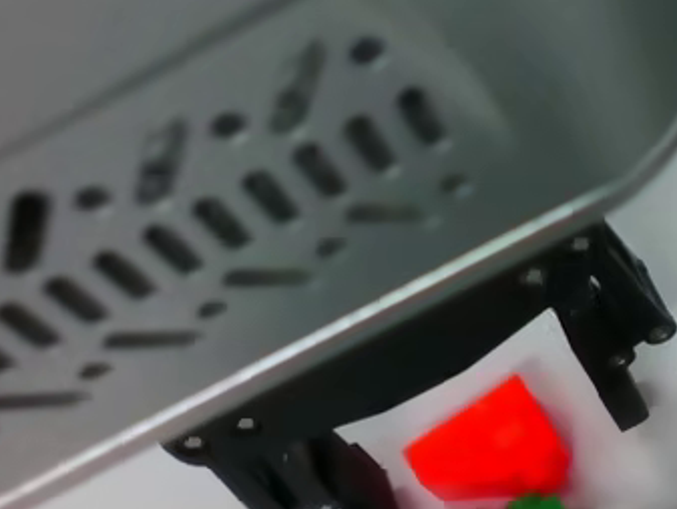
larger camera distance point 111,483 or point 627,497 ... point 111,483
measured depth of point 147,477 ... 31.2 cm
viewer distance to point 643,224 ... 28.7 cm
